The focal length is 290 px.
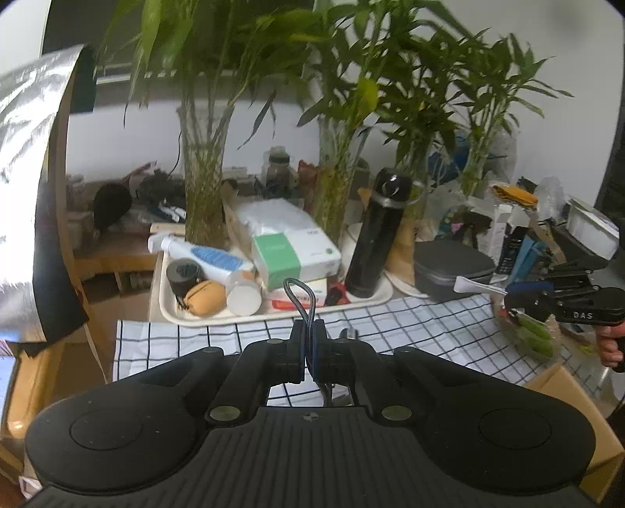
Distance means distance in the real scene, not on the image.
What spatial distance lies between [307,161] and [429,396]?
1073 millimetres

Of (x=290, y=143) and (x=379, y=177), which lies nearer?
(x=379, y=177)

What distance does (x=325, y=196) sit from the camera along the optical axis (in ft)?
1.861

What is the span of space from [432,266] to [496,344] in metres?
0.212

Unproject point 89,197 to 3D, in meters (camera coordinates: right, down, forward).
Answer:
(-0.705, -0.199, 0.710)

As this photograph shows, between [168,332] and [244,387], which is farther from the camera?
[168,332]

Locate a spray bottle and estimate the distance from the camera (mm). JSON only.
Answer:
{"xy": [207, 255], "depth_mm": 492}

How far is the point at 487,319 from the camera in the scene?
529 mm

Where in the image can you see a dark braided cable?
[312, 304]

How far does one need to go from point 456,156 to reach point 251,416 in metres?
1.253

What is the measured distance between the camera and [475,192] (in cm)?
74.7

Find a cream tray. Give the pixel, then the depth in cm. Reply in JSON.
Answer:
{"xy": [175, 313], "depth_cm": 41.3}

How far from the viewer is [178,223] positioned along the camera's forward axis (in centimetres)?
62.7

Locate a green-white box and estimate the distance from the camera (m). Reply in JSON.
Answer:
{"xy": [293, 254], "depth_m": 0.467}

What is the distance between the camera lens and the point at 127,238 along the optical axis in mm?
676

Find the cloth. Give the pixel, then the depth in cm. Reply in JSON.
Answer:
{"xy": [410, 324], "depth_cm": 49.7}

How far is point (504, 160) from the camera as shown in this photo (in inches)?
44.87

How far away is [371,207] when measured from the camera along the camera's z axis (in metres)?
0.463

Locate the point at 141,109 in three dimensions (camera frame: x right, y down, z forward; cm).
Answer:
(-57.3, -51.2, 76.3)

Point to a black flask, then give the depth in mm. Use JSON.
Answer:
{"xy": [376, 235], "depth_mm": 476}

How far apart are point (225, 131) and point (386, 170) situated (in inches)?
11.07

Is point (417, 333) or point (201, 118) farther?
point (417, 333)

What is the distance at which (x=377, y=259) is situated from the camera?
0.502 m
